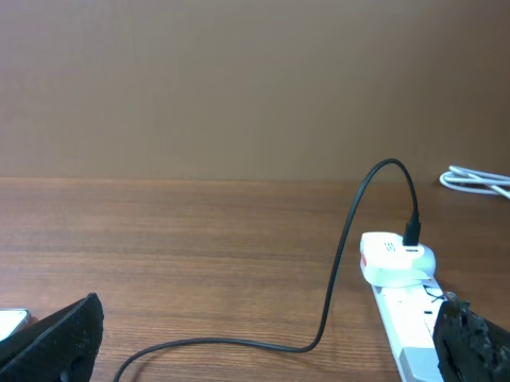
Work out how far the gripper fingertips are from the socket near [408, 316]. Answer in meters. Answer in JSON.
=> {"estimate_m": 0.262}
